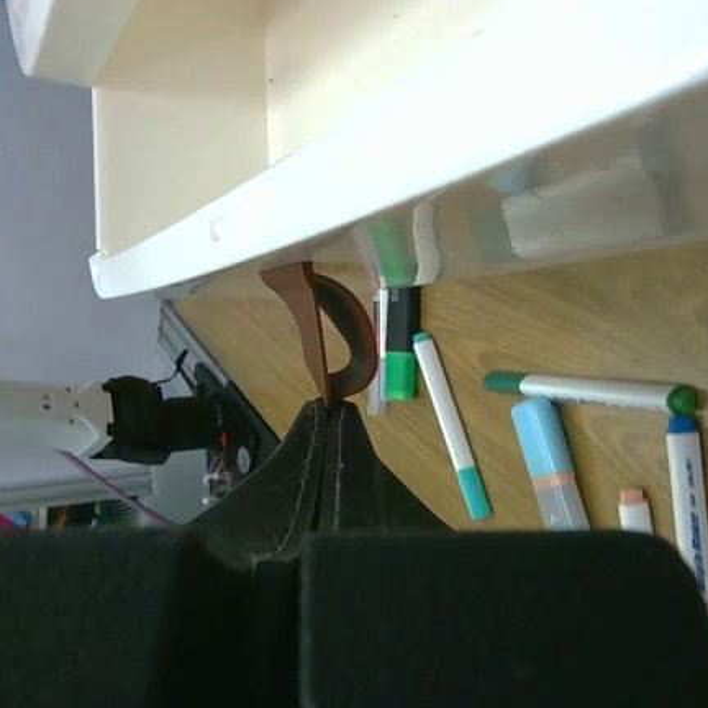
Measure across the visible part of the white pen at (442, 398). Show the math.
Physical size ≈ 12.3 cm
Endpoints: (420, 333), (483, 519)
Apparent size = √((483 - 420)² + (519 - 333)²) = 196 px
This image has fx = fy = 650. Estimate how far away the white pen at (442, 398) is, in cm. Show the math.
Depth = focal length × physical size / apparent size = 650 × 12.3 / 196 = 40.8 cm
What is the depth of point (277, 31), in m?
0.247
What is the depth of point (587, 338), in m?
0.323
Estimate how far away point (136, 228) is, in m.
0.225
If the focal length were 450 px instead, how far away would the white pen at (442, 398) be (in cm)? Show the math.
Depth = focal length × physical size / apparent size = 450 × 12.3 / 196 = 28.2 cm
